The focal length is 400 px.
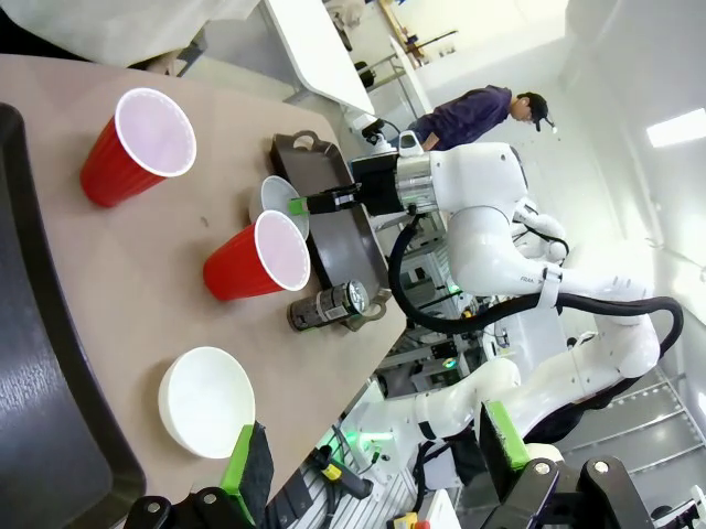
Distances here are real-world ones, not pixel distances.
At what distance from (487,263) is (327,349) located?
1.045 ft

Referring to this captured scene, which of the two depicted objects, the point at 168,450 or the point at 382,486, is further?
the point at 382,486

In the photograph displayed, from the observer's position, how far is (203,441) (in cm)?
36.5

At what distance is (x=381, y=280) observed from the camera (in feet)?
2.90

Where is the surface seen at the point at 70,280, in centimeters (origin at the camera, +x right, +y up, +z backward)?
(-26.4, -0.7, -32.3)

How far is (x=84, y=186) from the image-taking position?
1.153 ft

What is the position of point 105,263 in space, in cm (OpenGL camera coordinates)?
(-24.9, 1.0, -36.7)

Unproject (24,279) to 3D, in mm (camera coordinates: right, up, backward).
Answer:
(-283, -5, -275)

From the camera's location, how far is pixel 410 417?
0.84m

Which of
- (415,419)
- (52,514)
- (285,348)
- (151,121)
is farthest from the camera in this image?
(415,419)

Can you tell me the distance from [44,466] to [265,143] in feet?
2.07

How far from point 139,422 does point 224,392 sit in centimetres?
10.2

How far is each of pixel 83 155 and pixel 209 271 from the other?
20.9 cm

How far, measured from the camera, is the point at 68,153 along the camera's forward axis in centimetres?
35.2

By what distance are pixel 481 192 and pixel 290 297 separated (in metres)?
0.34

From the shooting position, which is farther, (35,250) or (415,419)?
(415,419)

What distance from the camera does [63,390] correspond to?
0.28 metres

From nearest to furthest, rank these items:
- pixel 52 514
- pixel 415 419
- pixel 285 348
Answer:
1. pixel 52 514
2. pixel 285 348
3. pixel 415 419

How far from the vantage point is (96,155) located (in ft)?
1.06

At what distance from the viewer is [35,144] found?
31.2cm

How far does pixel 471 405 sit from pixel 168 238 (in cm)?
68.0

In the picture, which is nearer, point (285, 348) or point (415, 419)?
point (285, 348)

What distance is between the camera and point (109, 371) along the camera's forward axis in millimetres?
339
